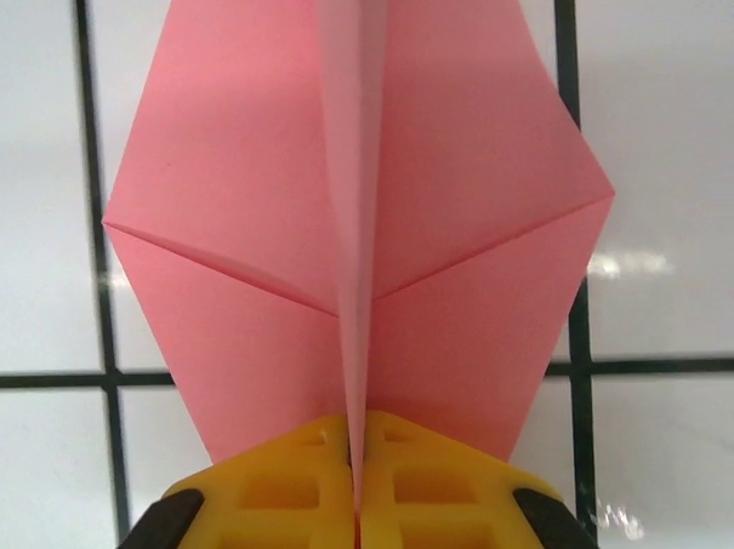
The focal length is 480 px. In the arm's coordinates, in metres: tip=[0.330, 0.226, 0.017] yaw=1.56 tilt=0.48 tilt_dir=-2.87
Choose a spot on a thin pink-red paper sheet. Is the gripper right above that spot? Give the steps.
Thin pink-red paper sheet: pixel (363, 194)
Where the gripper would land: (361, 425)
Offset right in the picture ≈ 0.002 m
Offset up in the picture ≈ 0.048 m
Picture right, in the arm's axes = (cos(yaw), sin(yaw)) = (cos(1.56), sin(1.56)) = (0.011, 1.000)
Picture up, in the arm's axes = (-sin(yaw), cos(yaw)) = (-1.000, 0.011)
Move = offset right × picture right + offset up × picture up = 0.002 × (0.011, 1.000) + 0.048 × (-1.000, 0.011) = (-0.048, 0.003) m
New position = tip + move = (0.330, 0.226) + (-0.048, 0.003) = (0.282, 0.229) m
Length of the move = √((-0.048)² + 0.003²) = 0.048 m
Lined up (within 0.02 m)? 0.048 ≥ 0.02, so no
